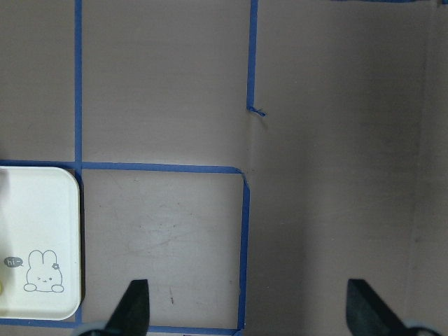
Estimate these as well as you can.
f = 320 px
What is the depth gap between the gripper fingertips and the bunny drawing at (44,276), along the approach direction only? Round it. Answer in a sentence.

The forward distance from the fingertips along the approach axis to the bunny drawing at (44,276) is 12 in.

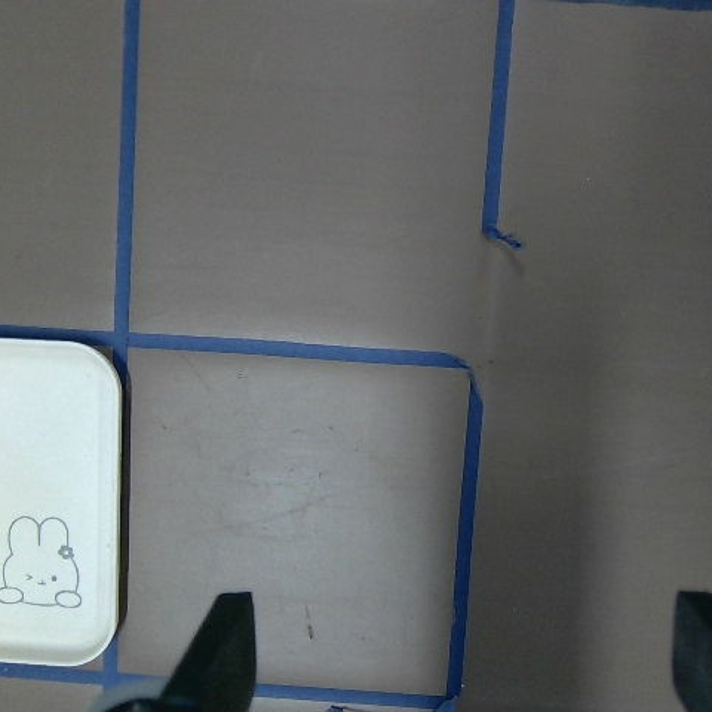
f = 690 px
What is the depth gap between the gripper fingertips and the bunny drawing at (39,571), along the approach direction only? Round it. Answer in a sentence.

The forward distance from the fingertips along the approach axis to the bunny drawing at (39,571) is 12 in.

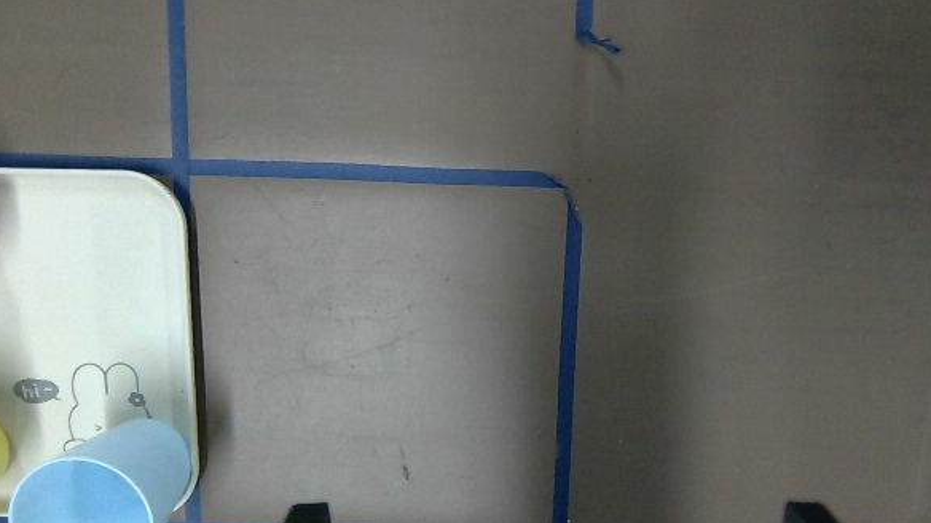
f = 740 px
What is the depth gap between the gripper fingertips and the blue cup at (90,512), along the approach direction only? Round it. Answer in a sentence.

The forward distance from the fingertips along the approach axis to the blue cup at (90,512) is 11 in.

